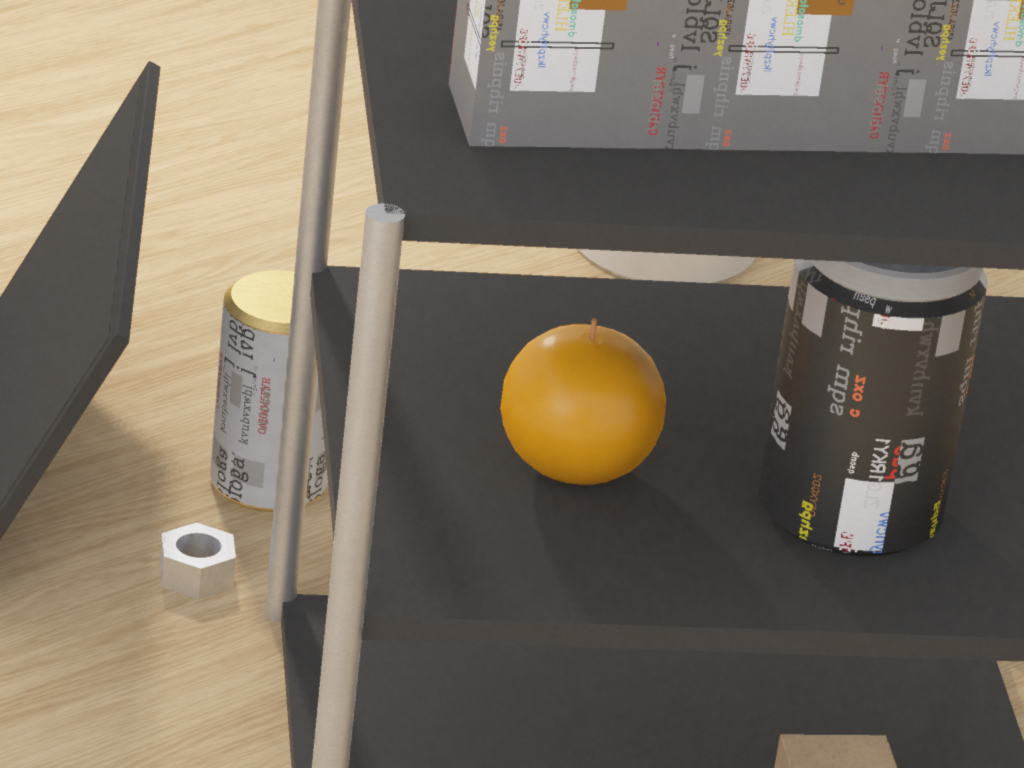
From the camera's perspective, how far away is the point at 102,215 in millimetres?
2153

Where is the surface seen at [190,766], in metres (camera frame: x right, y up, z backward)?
(-0.162, -0.193, -1.982)

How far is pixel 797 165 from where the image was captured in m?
1.704

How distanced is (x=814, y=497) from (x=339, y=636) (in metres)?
0.234

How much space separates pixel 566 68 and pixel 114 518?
589 mm

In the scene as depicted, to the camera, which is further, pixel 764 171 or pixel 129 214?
pixel 129 214

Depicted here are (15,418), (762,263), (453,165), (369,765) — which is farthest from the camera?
(762,263)

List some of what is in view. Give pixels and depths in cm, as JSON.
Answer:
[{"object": "nut", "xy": [197, 561], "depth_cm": 210.5}]

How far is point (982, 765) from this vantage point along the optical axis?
203.2 centimetres

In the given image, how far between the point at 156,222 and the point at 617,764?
615 millimetres

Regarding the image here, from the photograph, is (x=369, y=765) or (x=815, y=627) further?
(x=369, y=765)

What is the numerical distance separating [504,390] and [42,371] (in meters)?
0.368

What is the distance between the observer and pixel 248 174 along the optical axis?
8.303 ft

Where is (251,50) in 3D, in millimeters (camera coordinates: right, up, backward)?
(-178, 228, -2685)

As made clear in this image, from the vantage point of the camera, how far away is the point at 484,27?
1.658 meters

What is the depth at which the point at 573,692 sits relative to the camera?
205.0cm

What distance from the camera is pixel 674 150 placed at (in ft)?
5.591

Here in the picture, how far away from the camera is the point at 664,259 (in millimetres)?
2446
